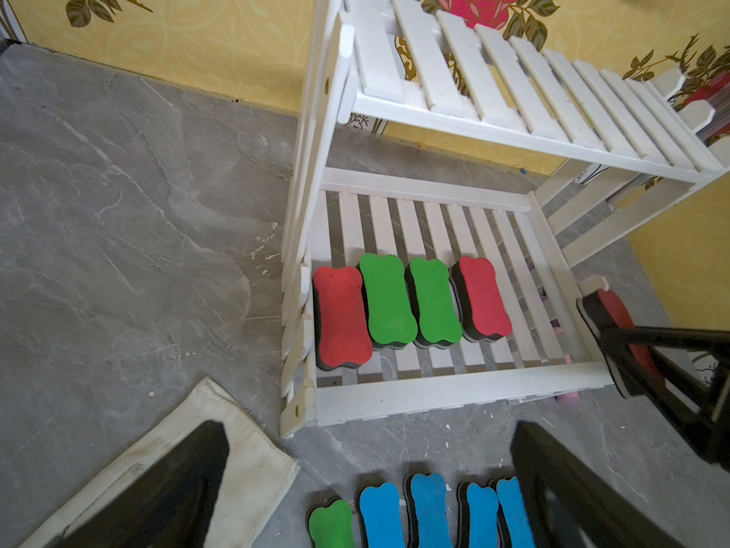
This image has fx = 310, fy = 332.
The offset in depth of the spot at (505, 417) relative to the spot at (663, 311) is -20 centimetres.
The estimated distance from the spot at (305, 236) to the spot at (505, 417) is 35 centimetres.
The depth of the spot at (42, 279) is 30 centimetres.
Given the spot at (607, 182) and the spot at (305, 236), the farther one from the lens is the spot at (607, 182).
